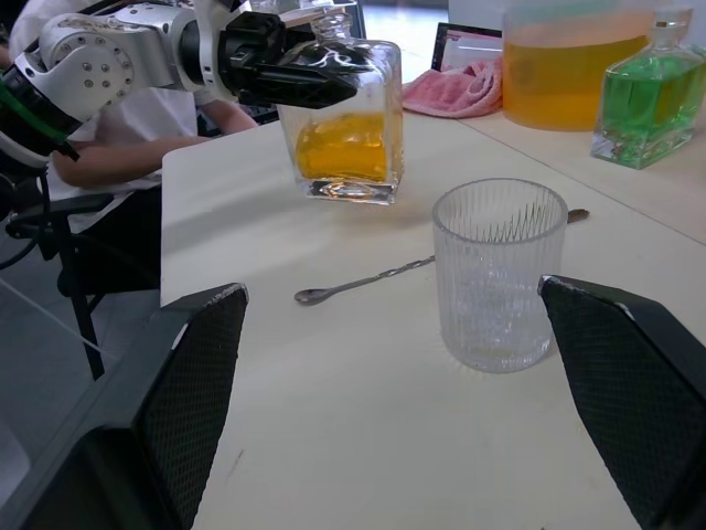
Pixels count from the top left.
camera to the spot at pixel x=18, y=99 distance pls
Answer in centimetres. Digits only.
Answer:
30.7
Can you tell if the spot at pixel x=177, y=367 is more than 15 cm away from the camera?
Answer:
No
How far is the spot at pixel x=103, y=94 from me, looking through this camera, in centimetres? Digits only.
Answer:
32.0
